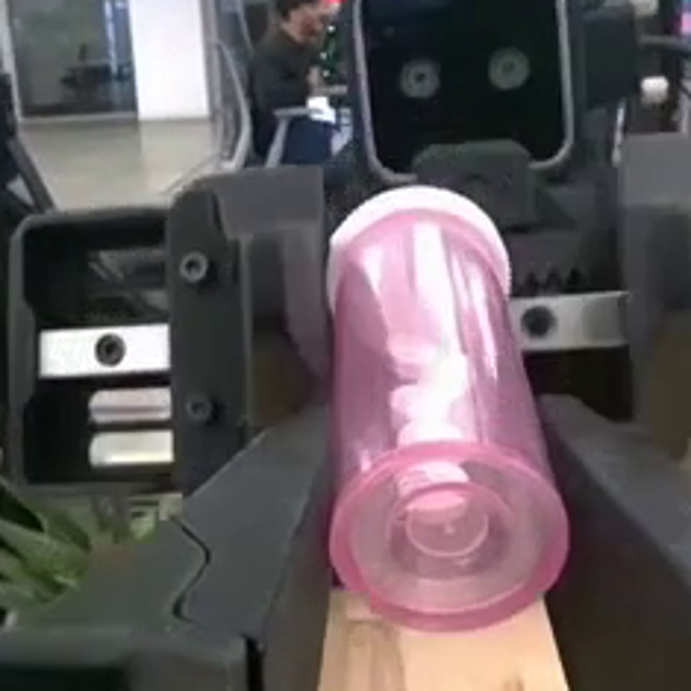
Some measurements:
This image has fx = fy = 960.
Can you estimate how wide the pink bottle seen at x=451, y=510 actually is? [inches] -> 0.8
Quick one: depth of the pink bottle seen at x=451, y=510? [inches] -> 3.5
